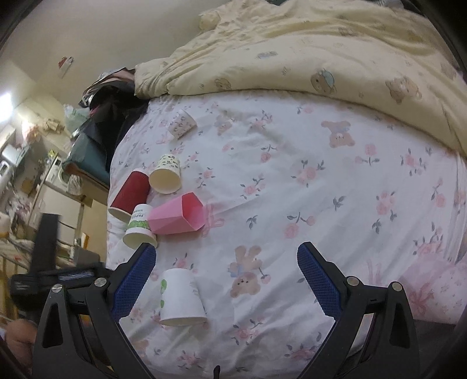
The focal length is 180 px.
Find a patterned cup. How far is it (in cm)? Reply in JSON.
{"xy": [166, 173], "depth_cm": 35.3}
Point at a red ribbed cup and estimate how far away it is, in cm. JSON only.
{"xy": [130, 192], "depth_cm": 38.6}
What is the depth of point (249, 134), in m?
0.356
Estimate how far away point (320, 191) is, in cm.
23.2
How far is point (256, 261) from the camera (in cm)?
23.9
